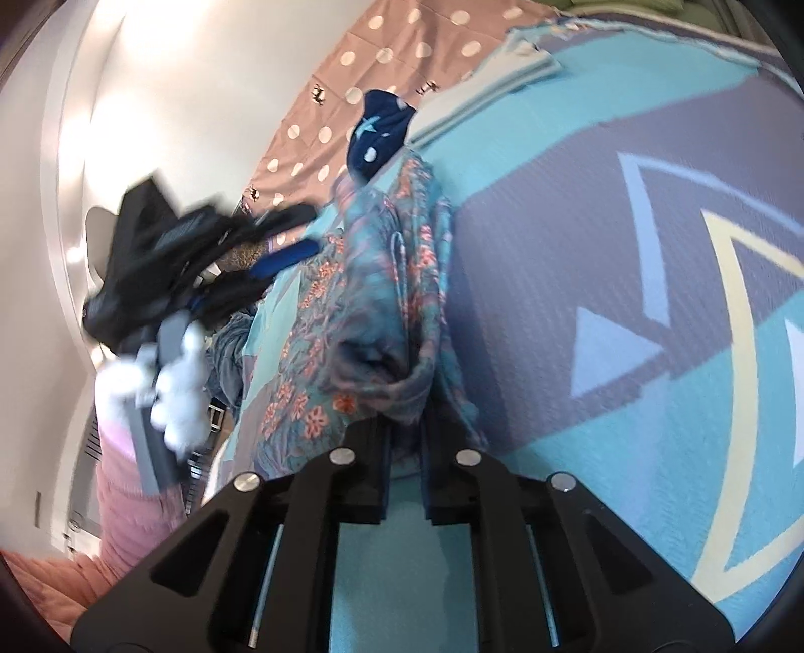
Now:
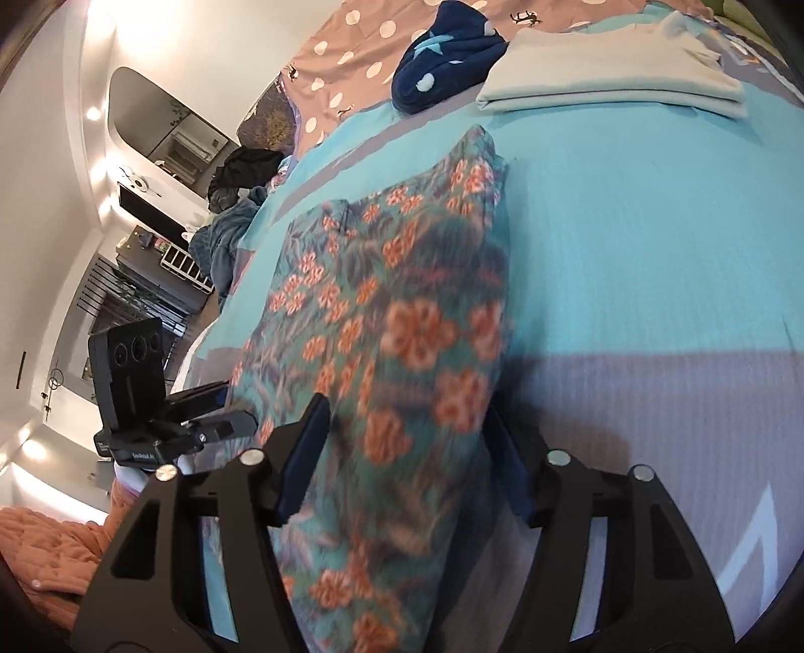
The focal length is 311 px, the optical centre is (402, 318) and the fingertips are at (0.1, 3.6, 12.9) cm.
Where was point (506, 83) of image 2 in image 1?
[419, 126]
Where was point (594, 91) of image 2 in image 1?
[468, 107]
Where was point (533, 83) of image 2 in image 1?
[434, 119]
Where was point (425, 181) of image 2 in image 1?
[385, 193]
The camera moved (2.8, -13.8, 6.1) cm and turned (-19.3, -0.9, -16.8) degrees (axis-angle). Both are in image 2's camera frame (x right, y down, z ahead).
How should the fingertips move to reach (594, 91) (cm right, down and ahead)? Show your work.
Same point in image 1: (468, 107)
Lens distortion: large, but it has little effect on this depth
Without the rotation = (468, 107) rotated by (19.3, 0.9, 16.8) degrees = (597, -55)
Disparity in y = -55 - 91 = -146 px
Pixels from centre = -55 - 318 = -373 px
Depth = (focal length * move down - pixels from centre * move ahead) / disparity = (311 * (-13.8) - (-373) * 6.1) / (-146) = (-4291.8 - (-2275.3)) / (-146) = -2016.5 / (-146) = 13.8 cm
Right of the camera ~ 13.2 cm
Down from the camera ~ -15.6 cm
Offset = (right, down, depth) - fingertips = (13.2, -15.6, 13.8) - (0.1, 3.6, 12.9) = (13.1, -19.2, 0.9) cm
Would the fingertips close on that exact spot? no
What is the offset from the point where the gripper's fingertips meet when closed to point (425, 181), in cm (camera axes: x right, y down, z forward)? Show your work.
Same point in image 1: (385, 193)
Lens distortion: small
Without the rotation = (385, 193) rotated by (19.3, 0.9, 16.8) degrees = (450, 49)
Disparity in y = 49 - 181 = -132 px
Pixels from centre = 49 - 318 = -269 px
Depth = (focal length * move down - pixels from centre * move ahead) / disparity = (311 * (-13.8) - (-269) * 6.1) / (-132) = (-4291.8 - (-1640.9)) / (-132) = -2650.9 / (-132) = 20.1 cm
Right of the camera ~ 1.6 cm
Down from the camera ~ -9.6 cm
Offset = (right, down, depth) - fingertips = (1.6, -9.6, 20.1) - (0.1, 3.6, 12.9) = (1.5, -13.2, 7.2) cm
Would the fingertips close on that exact spot? no
